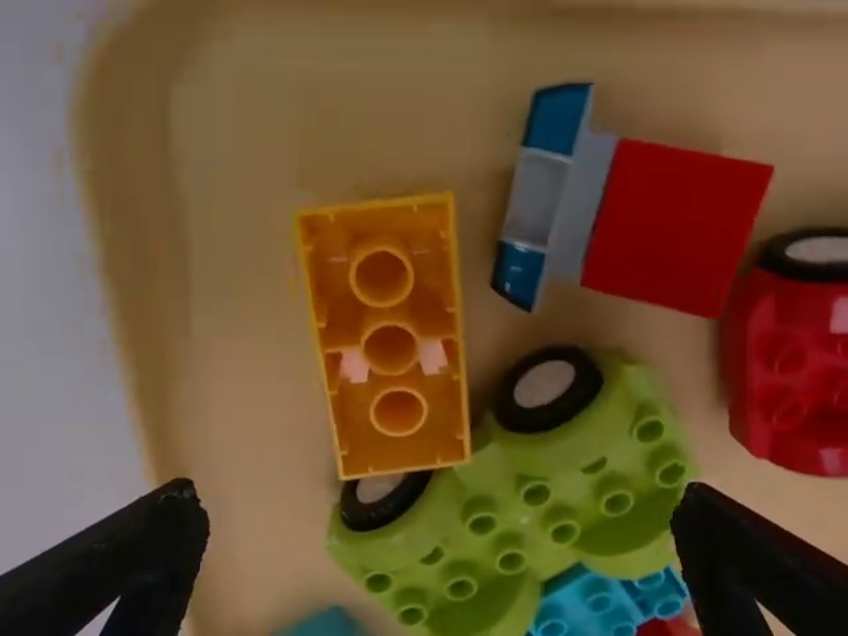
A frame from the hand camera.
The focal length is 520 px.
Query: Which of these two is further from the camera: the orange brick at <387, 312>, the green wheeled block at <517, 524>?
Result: the green wheeled block
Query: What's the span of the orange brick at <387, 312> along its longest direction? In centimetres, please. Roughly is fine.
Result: 6 cm
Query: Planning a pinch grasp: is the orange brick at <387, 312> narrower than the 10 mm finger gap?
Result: no
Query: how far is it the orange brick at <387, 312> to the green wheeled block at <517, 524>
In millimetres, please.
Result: 70 mm
